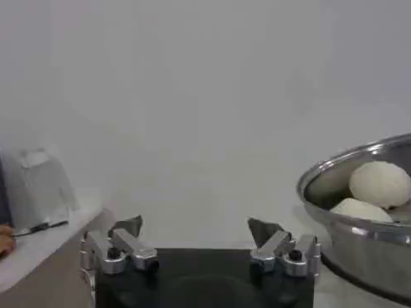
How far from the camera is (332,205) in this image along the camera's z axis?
1.409 feet

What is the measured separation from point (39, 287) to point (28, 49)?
58.0 cm

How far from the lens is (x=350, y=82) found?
618mm

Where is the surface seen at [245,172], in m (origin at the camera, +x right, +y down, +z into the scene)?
(0.098, 0.047, 0.694)

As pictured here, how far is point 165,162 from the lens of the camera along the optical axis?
0.710 meters

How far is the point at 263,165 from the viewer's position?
68.4cm

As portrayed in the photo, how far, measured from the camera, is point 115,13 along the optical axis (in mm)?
643

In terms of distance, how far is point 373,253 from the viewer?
24.2 cm

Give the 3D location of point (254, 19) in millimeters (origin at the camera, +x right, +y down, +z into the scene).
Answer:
(105, -294, 612)

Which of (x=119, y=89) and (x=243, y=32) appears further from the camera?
(x=119, y=89)

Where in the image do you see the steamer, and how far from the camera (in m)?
(386, 243), 0.230 m

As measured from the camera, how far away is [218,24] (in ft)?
2.046

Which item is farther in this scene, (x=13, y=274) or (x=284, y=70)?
(x=284, y=70)

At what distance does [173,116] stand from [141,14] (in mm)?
249

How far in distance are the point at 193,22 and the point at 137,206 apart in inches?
19.09

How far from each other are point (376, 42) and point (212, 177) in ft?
1.498

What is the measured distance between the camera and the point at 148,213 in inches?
29.40

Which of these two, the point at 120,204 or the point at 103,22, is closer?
the point at 103,22
